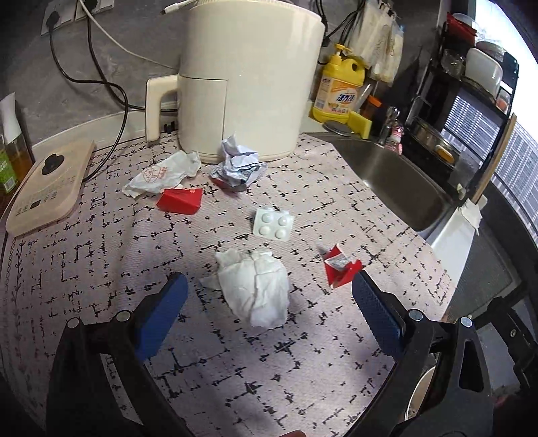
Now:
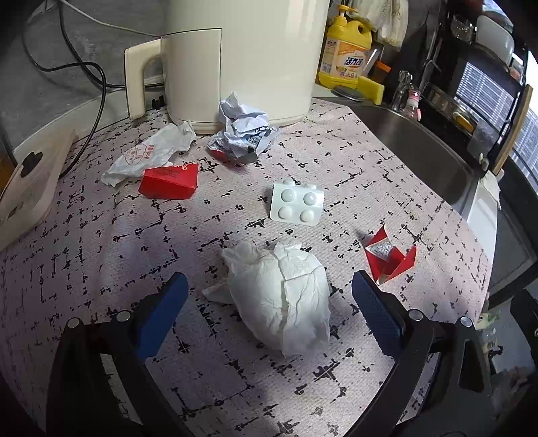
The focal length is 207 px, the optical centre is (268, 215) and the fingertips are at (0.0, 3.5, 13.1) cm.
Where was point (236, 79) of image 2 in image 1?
[237, 121]
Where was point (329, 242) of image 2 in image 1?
[295, 254]
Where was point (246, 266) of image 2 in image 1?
[231, 264]
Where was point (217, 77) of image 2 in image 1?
[221, 119]
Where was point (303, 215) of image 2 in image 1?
[277, 233]
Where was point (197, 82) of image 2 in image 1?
[206, 121]
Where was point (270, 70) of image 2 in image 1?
[264, 115]
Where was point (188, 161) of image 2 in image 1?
[194, 185]
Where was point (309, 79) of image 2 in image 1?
[297, 122]
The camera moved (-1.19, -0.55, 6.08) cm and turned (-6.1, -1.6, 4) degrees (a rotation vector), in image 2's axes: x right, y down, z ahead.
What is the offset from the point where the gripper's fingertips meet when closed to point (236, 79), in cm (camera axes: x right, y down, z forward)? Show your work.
In image 1: (237, 121)
Lens distortion: too large to triangulate
Depth by eye ≈ 18.1 cm
Right of the camera ≈ -3.3 cm
Down from the camera ≈ -14.2 cm
From the fingertips = (right, down, depth) - fingertips = (-3.3, -14.2, 18.1) - (0.0, 3.5, 13.1) = (-3.3, -17.7, 5.0) cm
If I closed now, would that point be between the fingertips? no
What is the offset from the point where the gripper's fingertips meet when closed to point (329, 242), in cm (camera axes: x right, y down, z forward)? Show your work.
In image 1: (295, 254)
Lens distortion: small
Corrected for the turn = (295, 254) rotated by (6.1, 1.6, -4) degrees = (302, 230)
Parallax in x = 302 - 329 = -27 px
Pixels from centre = 302 - 268 = 34 px
Depth = (focal length × move right - pixels from centre × move ahead) / parallax = (207 × (-1.19) - 34 × 6.08) / (-27) = (-246.33 - 206.72) / (-27) = -453.05 / (-27) = 16.8 cm
Right of the camera = (x - centre x) × depth / focal length = (329 - 268) × 16.8 / 207 = 5.0 cm
Down from the camera = (y - centre y) × depth / focal length = (242 - 215) × 16.8 / 207 = 2.2 cm
From the fingertips = (right, down, depth) - fingertips = (5.0, 2.2, 16.8) - (0.0, 3.5, 13.1) = (5.0, -1.3, 3.7) cm
If I closed now, would that point be between the fingertips? no
